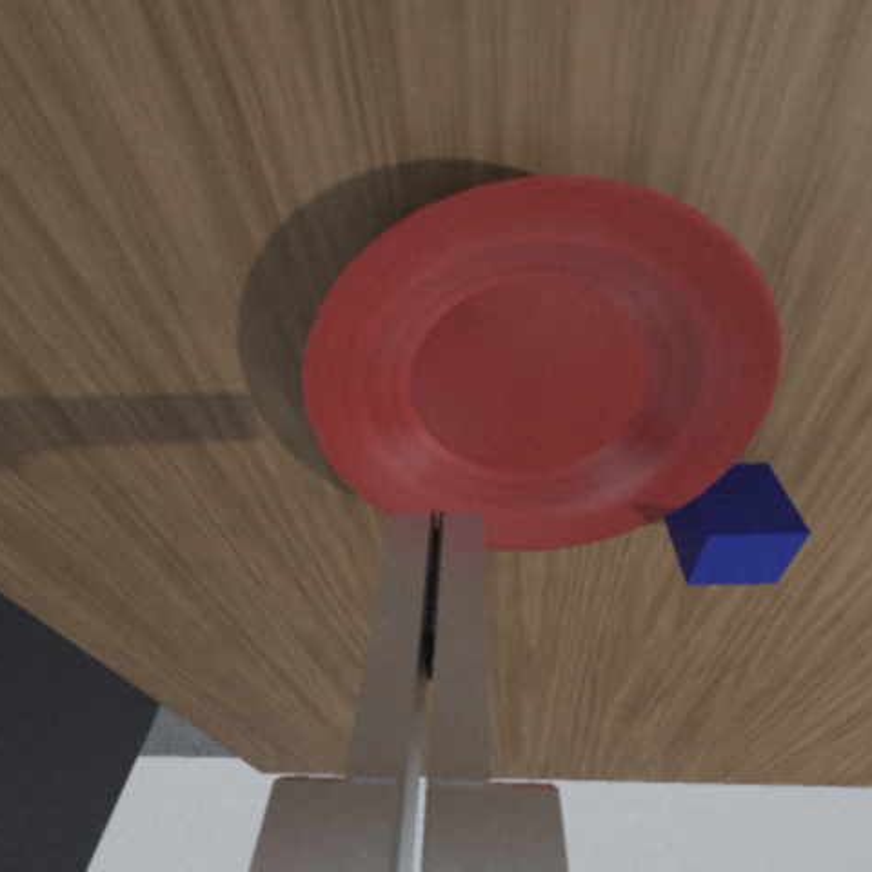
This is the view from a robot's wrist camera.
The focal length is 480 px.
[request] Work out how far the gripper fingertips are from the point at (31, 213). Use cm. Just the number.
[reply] 15.3
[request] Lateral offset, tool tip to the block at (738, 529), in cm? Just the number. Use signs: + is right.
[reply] +10.7
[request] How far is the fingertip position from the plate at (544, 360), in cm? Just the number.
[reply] 7.1
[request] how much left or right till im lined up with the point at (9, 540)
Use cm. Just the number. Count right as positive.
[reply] -24.0
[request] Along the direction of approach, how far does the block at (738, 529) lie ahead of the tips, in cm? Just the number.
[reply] 3.2
